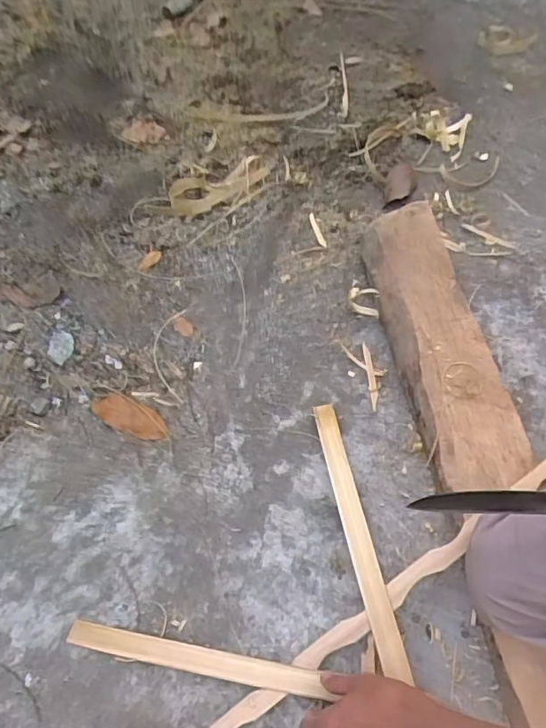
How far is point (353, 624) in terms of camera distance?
56.0 cm

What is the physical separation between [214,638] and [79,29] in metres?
1.311

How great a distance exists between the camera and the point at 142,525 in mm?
690

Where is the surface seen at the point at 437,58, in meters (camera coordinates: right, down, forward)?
(0.353, -0.634, 1.164)

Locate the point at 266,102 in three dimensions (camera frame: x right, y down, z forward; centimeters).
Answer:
(-0.5, -50.2, 110.8)

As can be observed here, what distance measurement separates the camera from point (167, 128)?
1103mm

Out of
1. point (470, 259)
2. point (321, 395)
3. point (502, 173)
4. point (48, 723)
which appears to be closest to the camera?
point (48, 723)

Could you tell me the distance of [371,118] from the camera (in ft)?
3.547

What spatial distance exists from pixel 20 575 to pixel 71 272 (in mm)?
485

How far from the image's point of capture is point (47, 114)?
3.801 feet

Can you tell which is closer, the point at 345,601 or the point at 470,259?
the point at 345,601

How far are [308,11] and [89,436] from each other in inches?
42.54

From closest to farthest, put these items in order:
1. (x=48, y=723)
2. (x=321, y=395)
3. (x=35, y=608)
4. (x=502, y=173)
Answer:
(x=48, y=723) < (x=35, y=608) < (x=321, y=395) < (x=502, y=173)

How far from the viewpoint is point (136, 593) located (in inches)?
25.32

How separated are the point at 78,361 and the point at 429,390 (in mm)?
522

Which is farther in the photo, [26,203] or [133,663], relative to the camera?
[26,203]

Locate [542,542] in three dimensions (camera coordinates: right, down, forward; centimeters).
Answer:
(25.1, 16.6, 44.9)

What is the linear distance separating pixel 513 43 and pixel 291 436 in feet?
3.317

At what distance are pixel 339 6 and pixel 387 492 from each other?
1.167 meters

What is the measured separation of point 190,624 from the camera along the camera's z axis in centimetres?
61.2

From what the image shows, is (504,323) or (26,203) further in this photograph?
(26,203)

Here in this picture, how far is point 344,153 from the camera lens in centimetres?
102.1

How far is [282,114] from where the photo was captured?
109.6cm
